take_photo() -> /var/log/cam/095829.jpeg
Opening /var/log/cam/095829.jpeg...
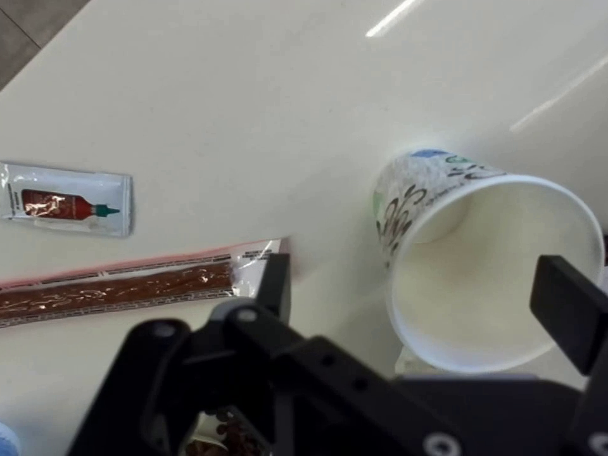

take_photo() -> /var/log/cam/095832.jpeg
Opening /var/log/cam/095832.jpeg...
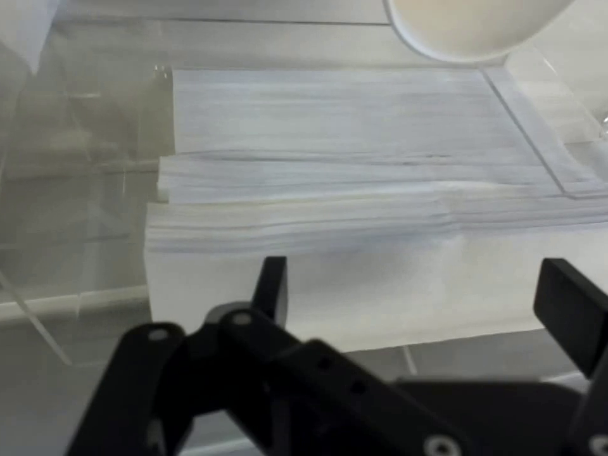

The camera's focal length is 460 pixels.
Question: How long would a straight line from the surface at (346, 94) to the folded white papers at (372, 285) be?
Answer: 5.3 in

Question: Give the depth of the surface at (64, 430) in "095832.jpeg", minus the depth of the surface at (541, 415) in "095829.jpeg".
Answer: 7.7 in

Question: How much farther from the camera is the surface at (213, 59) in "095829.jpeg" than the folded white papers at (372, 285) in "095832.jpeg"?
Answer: 1.8 in

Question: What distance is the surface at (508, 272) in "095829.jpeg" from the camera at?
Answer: 10.1 in

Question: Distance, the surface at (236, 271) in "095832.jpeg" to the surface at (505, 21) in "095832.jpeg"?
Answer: 5.9 in

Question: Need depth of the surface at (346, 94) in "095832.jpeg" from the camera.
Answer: 11.3 in

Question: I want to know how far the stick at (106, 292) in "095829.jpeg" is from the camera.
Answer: 11.4 in

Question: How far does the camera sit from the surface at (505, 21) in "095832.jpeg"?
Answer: 7.5 in

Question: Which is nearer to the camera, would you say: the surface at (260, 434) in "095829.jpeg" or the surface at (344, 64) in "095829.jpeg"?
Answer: the surface at (260, 434) in "095829.jpeg"

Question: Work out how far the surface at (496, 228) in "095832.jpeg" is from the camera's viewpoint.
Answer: 8.0 in

